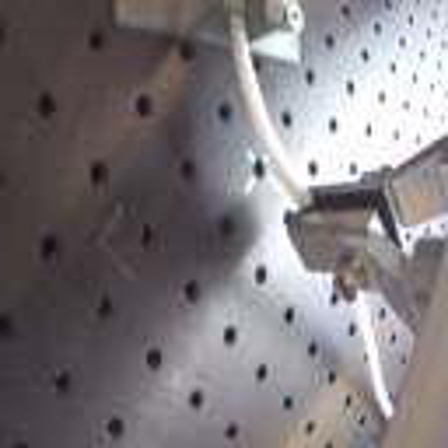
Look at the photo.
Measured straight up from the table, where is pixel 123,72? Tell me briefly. It's 0 mm up.
